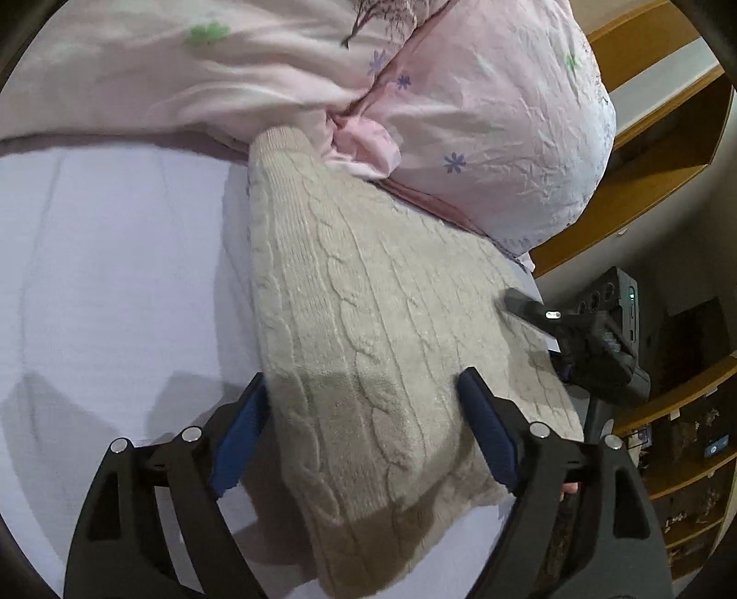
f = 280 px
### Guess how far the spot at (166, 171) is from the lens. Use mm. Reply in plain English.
The spot at (166, 171) is at a depth of 116 mm.

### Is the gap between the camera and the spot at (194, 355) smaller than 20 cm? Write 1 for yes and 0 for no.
1

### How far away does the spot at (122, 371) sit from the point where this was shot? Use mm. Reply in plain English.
From where the picture was taken, the spot at (122, 371) is about 78 mm away.

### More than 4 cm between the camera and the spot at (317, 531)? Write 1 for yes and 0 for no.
1

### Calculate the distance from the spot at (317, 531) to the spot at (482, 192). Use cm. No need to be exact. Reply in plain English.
The actual distance between the spot at (317, 531) and the spot at (482, 192) is close to 32 cm.

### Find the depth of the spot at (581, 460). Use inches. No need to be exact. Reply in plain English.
The distance from the camera to the spot at (581, 460) is 2 in.

